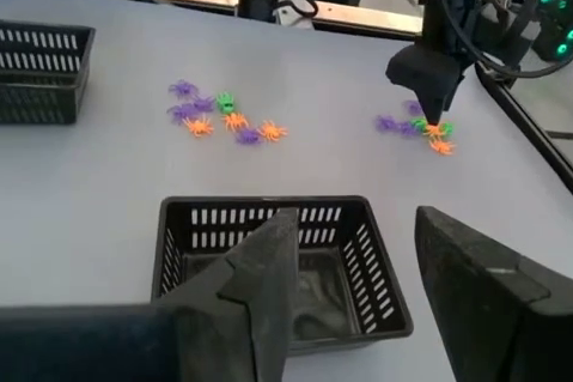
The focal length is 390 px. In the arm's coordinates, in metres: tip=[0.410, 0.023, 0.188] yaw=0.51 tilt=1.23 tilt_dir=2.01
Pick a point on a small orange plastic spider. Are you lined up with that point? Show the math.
Small orange plastic spider: at (272, 132)
Going straight down, the gripper lands: below the image
Error right in the image ≈ -0.031 m
Error up in the image ≈ 0.257 m
Image right, in the arm's axes = (cos(yaw), sin(yaw)) = (cos(0.51), sin(0.51)) = (0.873, 0.488)
Image up, in the arm's axes = (-sin(yaw), cos(yaw)) = (-0.488, 0.873)
Move = error right × image right + error up × image up = -0.031 × (0.873, 0.488) + 0.257 × (-0.488, 0.873) = (-0.152, 0.209) m
Goal = tip + move = (0.410, 0.023) + (-0.152, 0.209) = (0.258, 0.232) m
Distance to move = √((-0.152)² + 0.209²) = 0.258 m
Lined up (within 0.02 m)? 0.258 ≥ 0.02, so no
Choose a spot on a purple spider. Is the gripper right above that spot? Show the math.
Purple spider: at (183, 89)
Going straight down, the gripper lands: below the image
Error right in the image ≈ -0.132 m
Error up in the image ≈ 0.304 m
Image right, in the arm's axes = (cos(yaw), sin(yaw)) = (cos(0.51), sin(0.51)) = (0.873, 0.488)
Image up, in the arm's axes = (-sin(yaw), cos(yaw)) = (-0.488, 0.873)
Move = error right × image right + error up × image up = -0.132 × (0.873, 0.488) + 0.304 × (-0.488, 0.873) = (-0.264, 0.201) m
Goal = tip + move = (0.410, 0.023) + (-0.264, 0.201) = (0.146, 0.224) m
Distance to move = √((-0.264)² + 0.201²) = 0.332 m
Lined up (within 0.02 m)? 0.332 ≥ 0.02, so no
